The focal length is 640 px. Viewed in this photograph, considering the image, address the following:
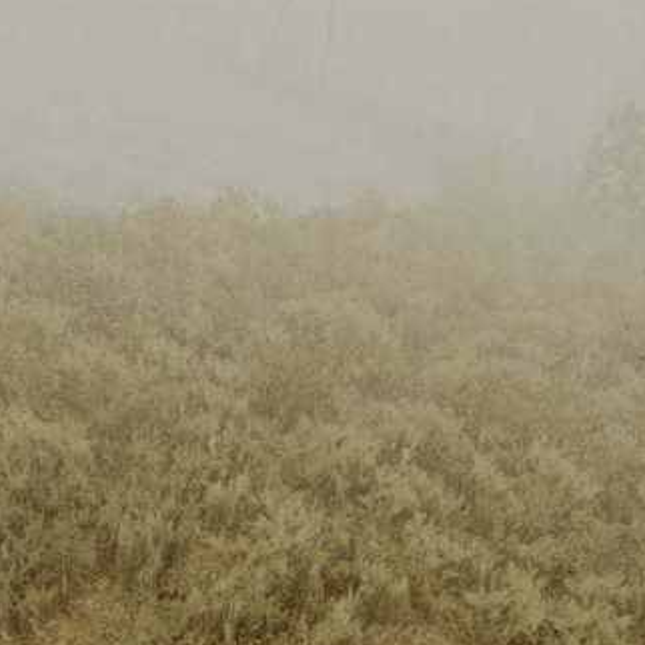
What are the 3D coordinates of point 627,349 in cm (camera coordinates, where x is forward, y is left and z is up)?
(870, -435, -38)

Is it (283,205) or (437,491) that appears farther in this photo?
(283,205)

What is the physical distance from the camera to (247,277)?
829cm

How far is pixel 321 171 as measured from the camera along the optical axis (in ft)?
65.6

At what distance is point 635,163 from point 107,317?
16326mm

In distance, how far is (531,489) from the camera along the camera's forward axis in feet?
15.1

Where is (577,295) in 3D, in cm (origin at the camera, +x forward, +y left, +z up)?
(1154, -471, 48)

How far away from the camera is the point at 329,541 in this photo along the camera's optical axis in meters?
3.76

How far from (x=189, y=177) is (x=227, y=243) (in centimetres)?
628

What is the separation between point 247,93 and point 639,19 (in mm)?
24918

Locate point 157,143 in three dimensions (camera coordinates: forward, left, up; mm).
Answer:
(18120, 4009, 4309)

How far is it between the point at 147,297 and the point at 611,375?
5.69m

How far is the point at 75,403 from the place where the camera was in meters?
5.44

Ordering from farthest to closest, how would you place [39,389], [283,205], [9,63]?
1. [9,63]
2. [283,205]
3. [39,389]

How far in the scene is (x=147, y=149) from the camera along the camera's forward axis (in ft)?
56.0

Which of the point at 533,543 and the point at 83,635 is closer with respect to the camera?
the point at 83,635

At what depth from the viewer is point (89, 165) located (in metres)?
14.0

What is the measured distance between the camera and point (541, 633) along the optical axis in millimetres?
3513

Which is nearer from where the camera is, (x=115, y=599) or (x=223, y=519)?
(x=115, y=599)

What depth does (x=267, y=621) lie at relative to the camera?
335 cm

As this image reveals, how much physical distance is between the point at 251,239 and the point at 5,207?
10.5 feet

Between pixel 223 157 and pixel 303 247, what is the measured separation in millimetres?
9553

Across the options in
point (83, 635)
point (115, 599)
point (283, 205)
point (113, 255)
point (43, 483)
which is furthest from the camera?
point (283, 205)
